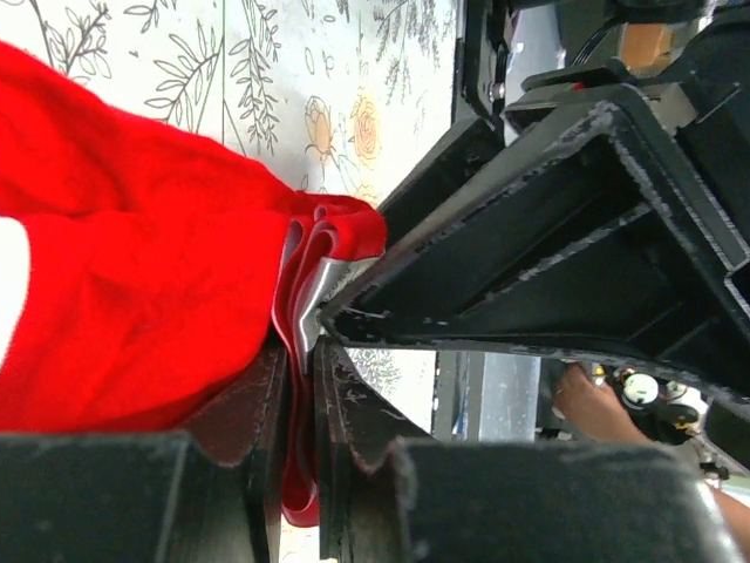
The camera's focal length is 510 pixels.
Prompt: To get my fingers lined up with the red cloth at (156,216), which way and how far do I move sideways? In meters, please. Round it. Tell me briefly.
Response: 0.03m to the left, approximately.

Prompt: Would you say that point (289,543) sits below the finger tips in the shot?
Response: Yes.

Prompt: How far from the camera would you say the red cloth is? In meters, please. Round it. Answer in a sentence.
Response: Its depth is about 0.10m.

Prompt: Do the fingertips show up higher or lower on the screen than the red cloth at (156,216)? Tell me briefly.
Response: The fingertips are lower in the photo.

